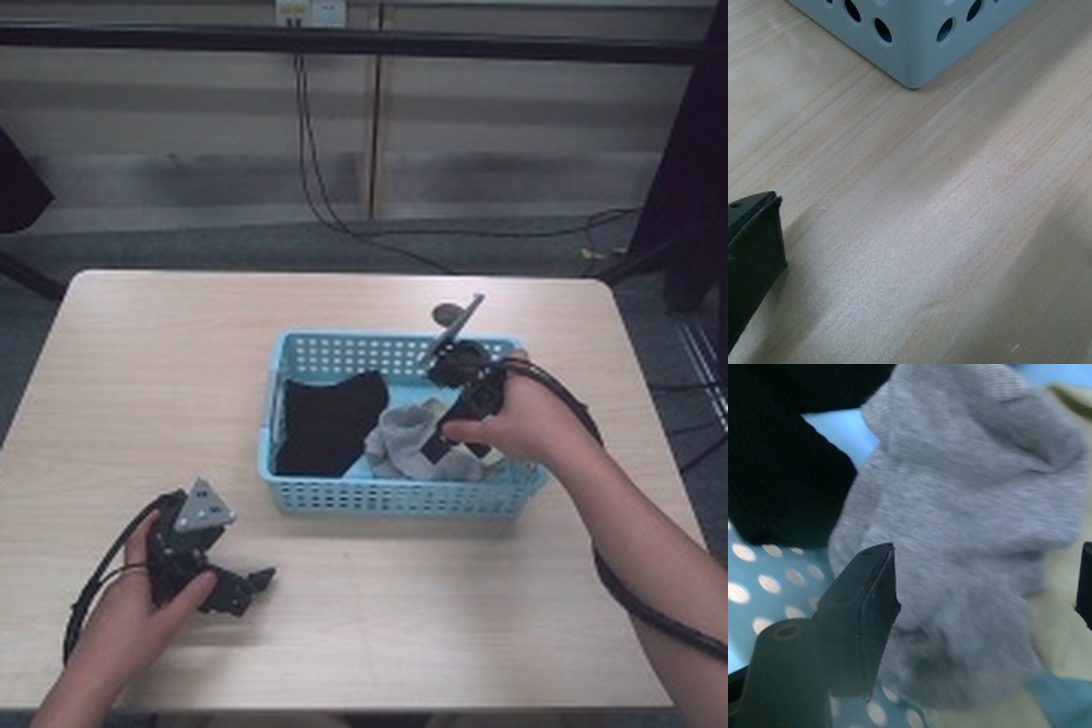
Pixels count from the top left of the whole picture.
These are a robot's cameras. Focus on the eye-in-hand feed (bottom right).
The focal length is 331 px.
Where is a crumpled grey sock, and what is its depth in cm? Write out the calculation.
Position in the image: (971, 516)
Opposite edges: (845, 506), (1044, 555)
Size in the image = sqrt((1044 - 845)**2 + (555 - 506)**2) = 205 px
True size ~ 9.3 cm
Distance from the camera = focal length * true size / size in the image = 331 * 9.3 / 205 = 15.0 cm
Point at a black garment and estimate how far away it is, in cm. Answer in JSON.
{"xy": [751, 448], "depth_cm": 14.5}
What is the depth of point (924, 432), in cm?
14.3
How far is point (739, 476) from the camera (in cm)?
13.5
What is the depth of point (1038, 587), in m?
0.145
